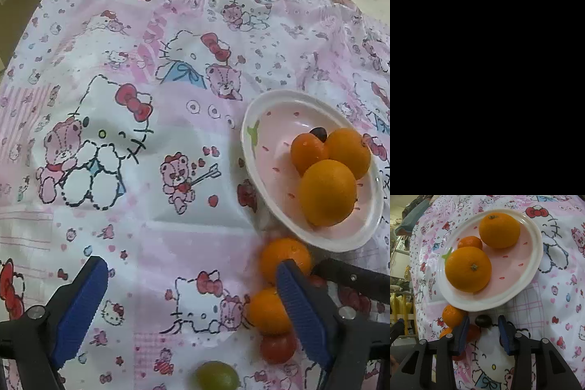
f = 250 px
the surface at column 102, row 81 vs the green fruit at column 217, row 378 closest: the green fruit at column 217, row 378
the surface at column 229, row 19 vs the surface at column 225, row 48 closest: the surface at column 225, row 48
the surface at column 169, row 35 vs the surface at column 382, row 237 closest: the surface at column 382, row 237
the surface at column 295, row 169 vs the surface at column 235, row 221 closest: the surface at column 235, row 221
spatial distance the green fruit at column 217, row 378 to the surface at column 225, row 48: 37 centimeters
